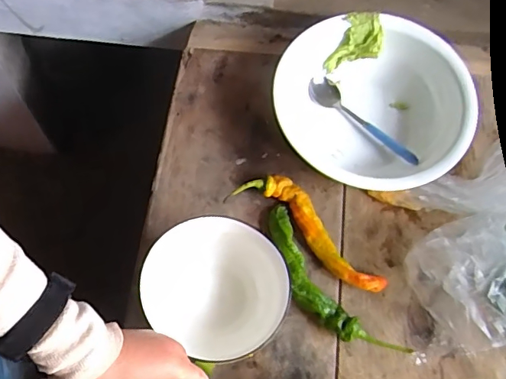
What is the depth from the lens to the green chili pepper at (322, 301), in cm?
56.3
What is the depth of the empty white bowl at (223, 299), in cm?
53.8
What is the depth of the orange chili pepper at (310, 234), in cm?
58.6
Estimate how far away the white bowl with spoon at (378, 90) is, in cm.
60.6
